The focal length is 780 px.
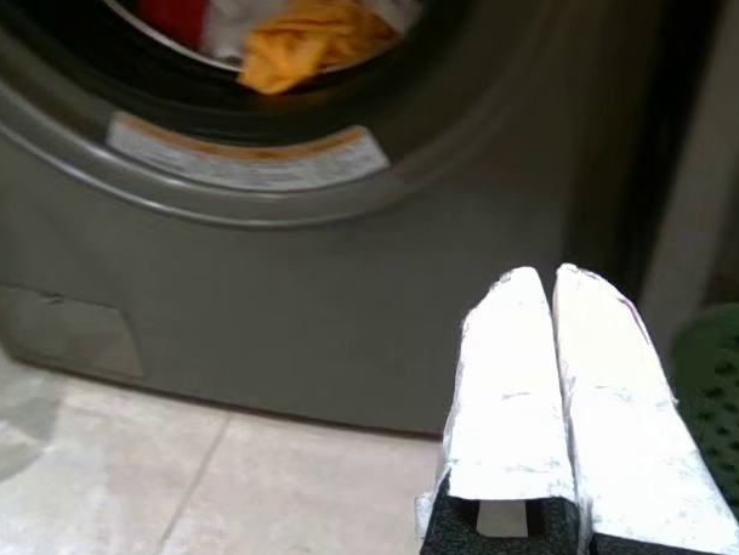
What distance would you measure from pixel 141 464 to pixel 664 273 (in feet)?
1.860

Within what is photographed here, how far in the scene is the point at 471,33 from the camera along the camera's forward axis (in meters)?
0.564

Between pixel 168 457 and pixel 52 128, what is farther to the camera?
pixel 168 457

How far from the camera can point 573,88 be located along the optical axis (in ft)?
1.767

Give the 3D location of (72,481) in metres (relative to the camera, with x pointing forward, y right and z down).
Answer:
(0.845, -0.299, 0.209)

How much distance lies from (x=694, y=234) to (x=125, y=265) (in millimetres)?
508

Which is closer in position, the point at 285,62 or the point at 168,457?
the point at 285,62

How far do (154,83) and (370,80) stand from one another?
0.197 metres

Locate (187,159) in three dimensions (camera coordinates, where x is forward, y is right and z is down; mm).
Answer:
(701, -150, -98)

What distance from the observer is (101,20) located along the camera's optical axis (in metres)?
0.724

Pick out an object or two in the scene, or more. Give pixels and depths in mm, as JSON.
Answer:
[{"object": "clothes", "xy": [276, 4], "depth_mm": 772}]

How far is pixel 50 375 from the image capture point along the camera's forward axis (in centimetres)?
94.8

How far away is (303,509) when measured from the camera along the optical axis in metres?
0.804

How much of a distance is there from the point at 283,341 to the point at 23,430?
320 mm

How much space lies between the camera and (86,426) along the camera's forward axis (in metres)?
0.894

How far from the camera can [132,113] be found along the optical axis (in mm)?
699

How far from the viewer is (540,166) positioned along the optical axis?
58.5 centimetres
